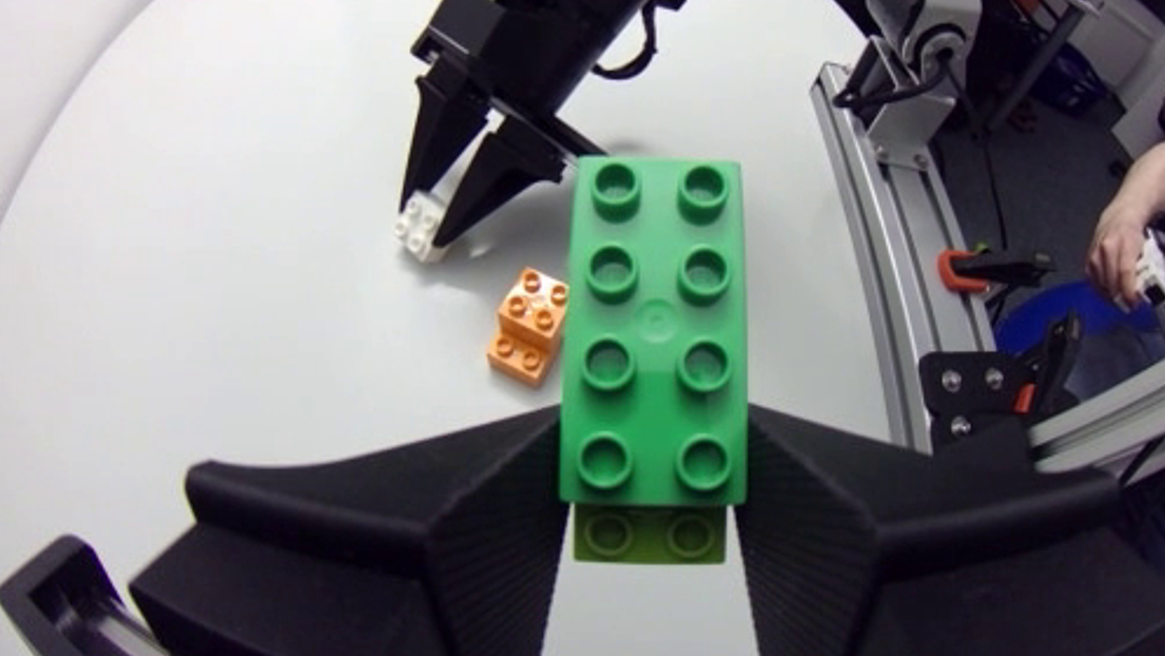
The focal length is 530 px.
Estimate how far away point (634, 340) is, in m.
0.091
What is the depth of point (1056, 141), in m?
1.806
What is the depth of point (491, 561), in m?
0.053
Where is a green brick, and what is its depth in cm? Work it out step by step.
Position in the image: (655, 333)
Opposite edges: (566, 331), (744, 331)
Span in the image = 744 - 566 = 178 px
Physical span ≈ 3.1 cm
Depth = focal length · physical span / span in the image = 530 · 3.1 / 178 = 9.2 cm
